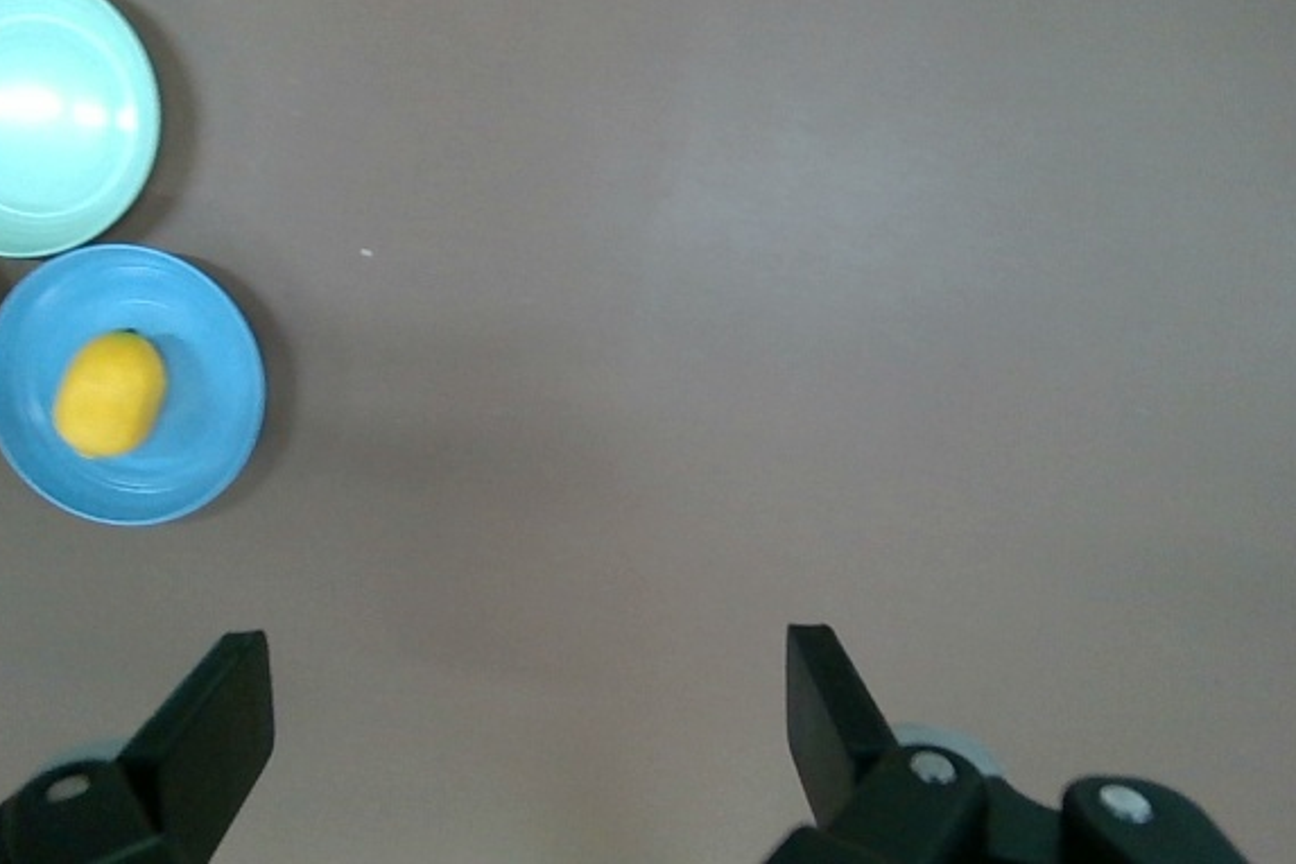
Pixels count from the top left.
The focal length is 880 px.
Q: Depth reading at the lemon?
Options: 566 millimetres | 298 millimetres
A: 566 millimetres
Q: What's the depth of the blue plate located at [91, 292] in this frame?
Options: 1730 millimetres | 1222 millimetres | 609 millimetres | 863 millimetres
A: 609 millimetres
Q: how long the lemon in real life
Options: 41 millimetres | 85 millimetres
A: 85 millimetres
